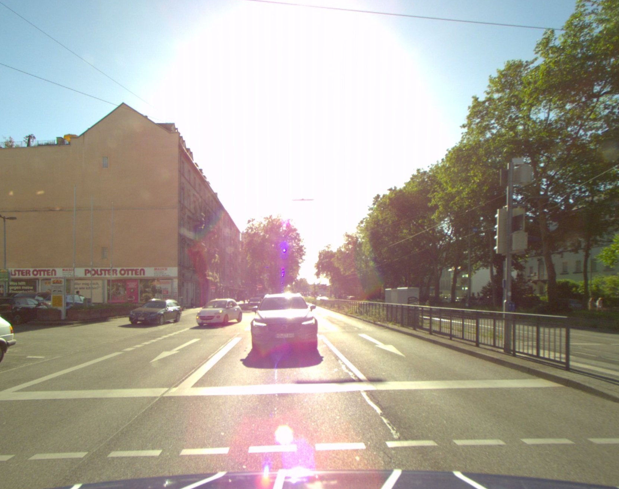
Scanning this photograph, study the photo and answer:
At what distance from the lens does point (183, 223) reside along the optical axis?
127ft

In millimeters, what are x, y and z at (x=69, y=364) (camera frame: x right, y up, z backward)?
(-6531, -3189, -8319)

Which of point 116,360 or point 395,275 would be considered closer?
point 116,360

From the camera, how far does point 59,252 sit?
119 ft

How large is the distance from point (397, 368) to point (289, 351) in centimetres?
374

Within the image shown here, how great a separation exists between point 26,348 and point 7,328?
10.6ft

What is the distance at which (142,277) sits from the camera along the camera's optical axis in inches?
1406

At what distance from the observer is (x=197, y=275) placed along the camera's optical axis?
42357 mm

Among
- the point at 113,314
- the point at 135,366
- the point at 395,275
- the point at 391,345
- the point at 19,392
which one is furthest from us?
the point at 395,275

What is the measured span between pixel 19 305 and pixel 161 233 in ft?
66.4

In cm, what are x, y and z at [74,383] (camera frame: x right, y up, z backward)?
(-491, -286, -635)

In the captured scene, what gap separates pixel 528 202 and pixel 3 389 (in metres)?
43.3

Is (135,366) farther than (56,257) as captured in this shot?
No

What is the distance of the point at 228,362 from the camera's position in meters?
8.44

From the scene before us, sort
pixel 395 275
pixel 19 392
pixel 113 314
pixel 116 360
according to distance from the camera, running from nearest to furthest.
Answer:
pixel 19 392 → pixel 116 360 → pixel 113 314 → pixel 395 275

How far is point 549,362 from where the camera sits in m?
7.67

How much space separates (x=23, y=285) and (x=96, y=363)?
1506 inches

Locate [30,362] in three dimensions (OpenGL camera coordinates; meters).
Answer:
(-7.77, -3.22, -8.45)

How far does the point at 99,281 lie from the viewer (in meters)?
35.6

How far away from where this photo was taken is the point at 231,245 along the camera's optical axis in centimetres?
7145

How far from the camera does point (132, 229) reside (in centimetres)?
3641

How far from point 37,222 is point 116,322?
26.5 metres

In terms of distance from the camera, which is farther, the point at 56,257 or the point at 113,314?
the point at 56,257
